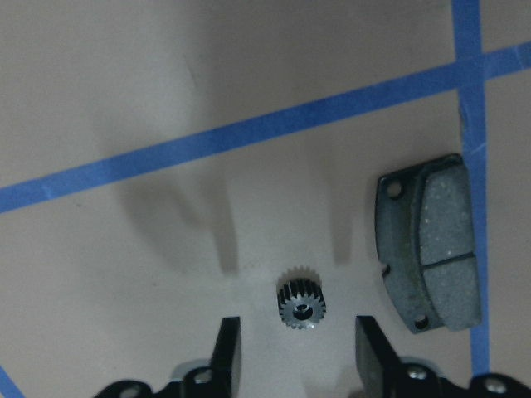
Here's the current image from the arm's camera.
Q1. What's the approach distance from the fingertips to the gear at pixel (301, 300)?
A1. 16mm

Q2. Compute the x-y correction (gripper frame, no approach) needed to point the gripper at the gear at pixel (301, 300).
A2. 3mm right, 10mm up

